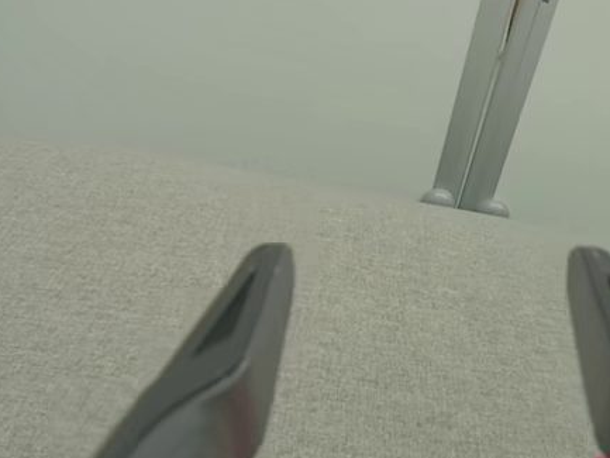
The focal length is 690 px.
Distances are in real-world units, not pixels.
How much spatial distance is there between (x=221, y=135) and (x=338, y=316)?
48.3 centimetres

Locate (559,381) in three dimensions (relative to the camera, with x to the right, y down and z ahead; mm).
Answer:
(116, 69, 300)

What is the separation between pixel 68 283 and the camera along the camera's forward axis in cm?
32.6

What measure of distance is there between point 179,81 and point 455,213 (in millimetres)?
400

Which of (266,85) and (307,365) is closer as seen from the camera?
(307,365)

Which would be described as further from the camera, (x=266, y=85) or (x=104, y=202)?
(x=266, y=85)

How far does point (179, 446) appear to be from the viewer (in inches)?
2.90

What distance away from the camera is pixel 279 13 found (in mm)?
701

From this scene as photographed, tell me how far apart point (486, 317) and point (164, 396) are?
27.8 centimetres

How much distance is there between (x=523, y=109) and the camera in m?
0.717

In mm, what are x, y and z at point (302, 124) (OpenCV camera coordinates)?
(0, -114, 756)

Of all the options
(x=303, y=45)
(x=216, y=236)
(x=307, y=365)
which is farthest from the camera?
(x=303, y=45)

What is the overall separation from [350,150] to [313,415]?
52.2cm

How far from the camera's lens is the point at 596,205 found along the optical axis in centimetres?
75.9

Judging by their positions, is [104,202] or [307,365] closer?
[307,365]

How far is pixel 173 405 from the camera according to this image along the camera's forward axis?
77 mm

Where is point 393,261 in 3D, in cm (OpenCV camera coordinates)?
(5.0, 1.7, 37.5)

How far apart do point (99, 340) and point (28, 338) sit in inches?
1.06

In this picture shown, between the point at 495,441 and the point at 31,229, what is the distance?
0.812 feet

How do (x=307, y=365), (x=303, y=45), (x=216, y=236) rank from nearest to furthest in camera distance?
(x=307, y=365) < (x=216, y=236) < (x=303, y=45)

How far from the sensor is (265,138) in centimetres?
76.8

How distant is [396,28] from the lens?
69.4cm

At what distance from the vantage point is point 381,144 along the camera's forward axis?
0.755 meters
